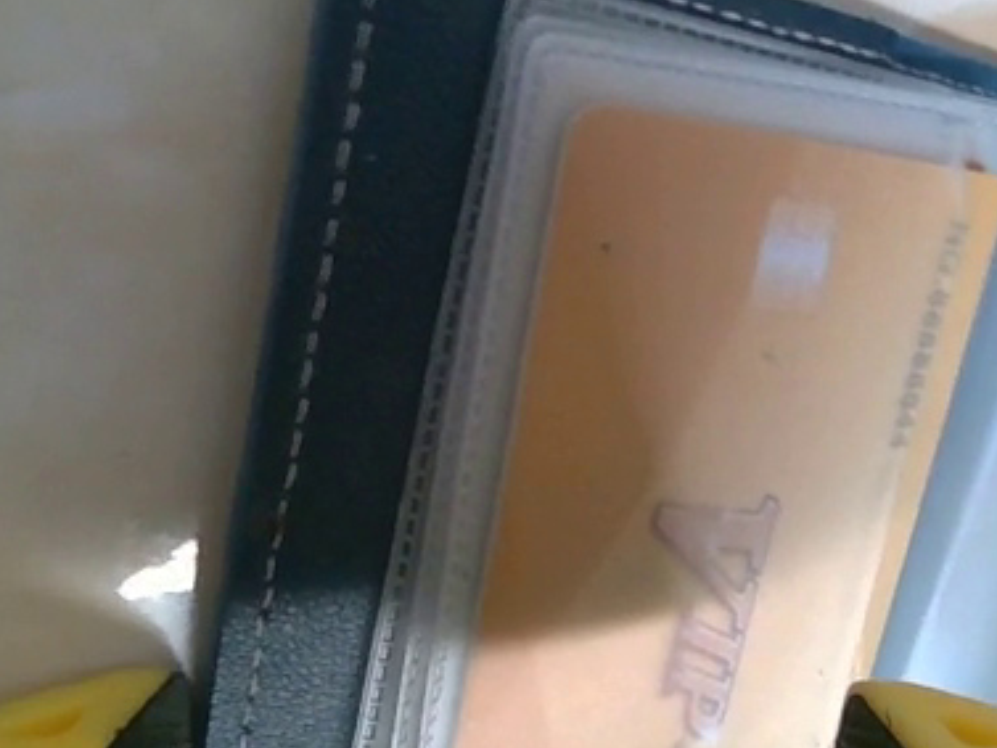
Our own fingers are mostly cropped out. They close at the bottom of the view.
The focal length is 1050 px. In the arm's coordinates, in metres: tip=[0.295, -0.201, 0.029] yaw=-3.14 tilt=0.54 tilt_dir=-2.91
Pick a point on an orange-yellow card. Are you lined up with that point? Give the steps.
Orange-yellow card: at (741, 471)
Going straight down, the gripper lands at: (498, 705)
Gap right in the image: about 0.027 m
Gap up in the image: about 0.018 m
Image right, in the arm's axes = (cos(yaw), sin(yaw)) = (cos(-3.14), sin(-3.14)) = (-1.000, -0.002)
Image up, in the arm's axes = (-sin(yaw), cos(yaw)) = (0.002, -1.000)
Move = gap right * image right + gap up * image up = 0.027 * (-1.000, -0.002) + 0.018 * (0.002, -1.000) = (-0.027, -0.018) m
Goal = tip + move = (0.295, -0.201) + (-0.027, -0.018) = (0.268, -0.219) m
Length of the move = sqrt((-0.027)^2 + (-0.018)^2) = 0.032 m
Lined up (within 0.02 m)? 0.032 >= 0.02, so no
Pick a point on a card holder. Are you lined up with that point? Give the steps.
Card holder: at (329, 233)
Going straight down, the gripper lands at: (498, 705)
Gap right in the image: about -0.012 m
Gap up in the image: about 0.045 m
Image right, in the arm's axes = (cos(yaw), sin(yaw)) = (cos(-3.14), sin(-3.14)) = (-1.000, -0.002)
Image up, in the arm's axes = (-sin(yaw), cos(yaw)) = (0.002, -1.000)
Move = gap right * image right + gap up * image up = -0.012 * (-1.000, -0.002) + 0.045 * (0.002, -1.000) = (0.012, -0.045) m
Goal = tip + move = (0.295, -0.201) + (0.012, -0.045) = (0.307, -0.246) m
Length of the move = sqrt(0.012^2 + (-0.045)^2) = 0.047 m
Lined up (within 0.02 m)? 0.047 >= 0.02, so no
